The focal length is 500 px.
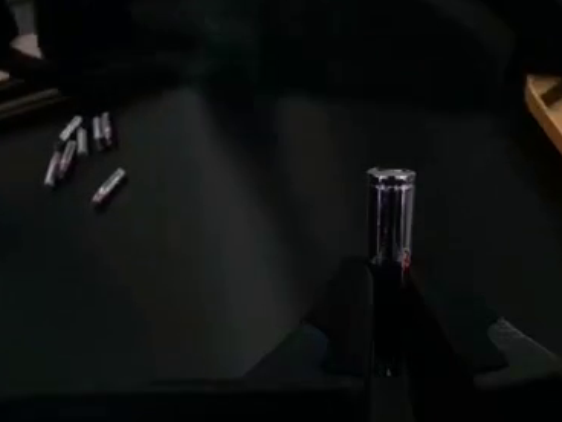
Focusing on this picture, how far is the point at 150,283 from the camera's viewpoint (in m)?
0.426

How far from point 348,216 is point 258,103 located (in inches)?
6.86

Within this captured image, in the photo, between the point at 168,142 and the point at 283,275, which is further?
the point at 168,142

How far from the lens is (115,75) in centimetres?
56.5

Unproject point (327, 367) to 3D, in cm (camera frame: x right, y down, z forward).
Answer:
(0.6, 1.9, 6.1)

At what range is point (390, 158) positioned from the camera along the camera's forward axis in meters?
0.440

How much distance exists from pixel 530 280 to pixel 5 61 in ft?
1.749

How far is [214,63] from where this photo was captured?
0.296 feet

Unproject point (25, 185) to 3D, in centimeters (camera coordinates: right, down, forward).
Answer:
(-25.7, -2.6, 52.5)

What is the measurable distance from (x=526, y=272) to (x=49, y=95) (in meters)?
0.527

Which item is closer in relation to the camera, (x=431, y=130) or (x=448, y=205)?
(x=448, y=205)

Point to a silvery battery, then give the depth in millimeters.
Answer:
(390,208), 100 millimeters

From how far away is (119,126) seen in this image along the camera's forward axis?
0.545m

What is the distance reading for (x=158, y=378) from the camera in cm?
37.9

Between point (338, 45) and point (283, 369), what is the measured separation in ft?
0.156

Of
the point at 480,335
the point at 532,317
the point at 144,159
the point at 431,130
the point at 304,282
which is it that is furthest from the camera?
the point at 144,159

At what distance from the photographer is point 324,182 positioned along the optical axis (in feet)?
1.449

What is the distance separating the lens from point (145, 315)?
410mm
